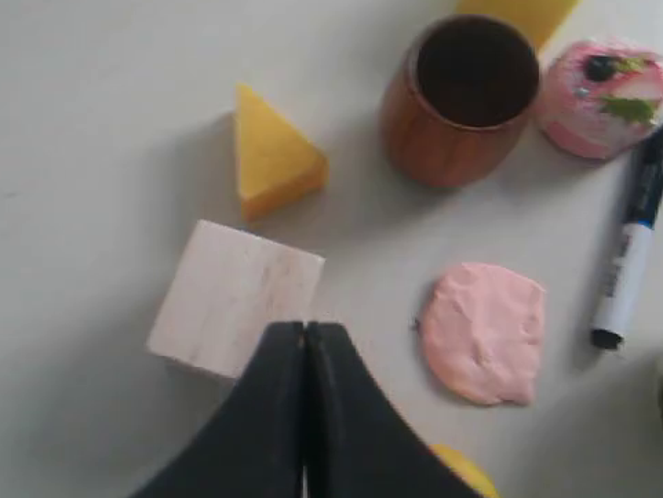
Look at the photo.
> Can you tell me which is farther away, the marker @ 636,251 or the wooden block @ 235,297?
the marker
> What's the camera's distance to the spot at pixel 73,122?
about 382 mm
> need distance the marker @ 636,251 to the wooden block @ 235,297
about 218 mm
> Does the camera see the spot at pixel 239,480 from a shorter distance than the spot at pixel 545,294?
yes
> Estimate the distance from the camera to the spot at pixel 7,177.
about 369 mm
> Checking: how far is the spot at pixel 116,337 from my camera right now?
about 348 mm
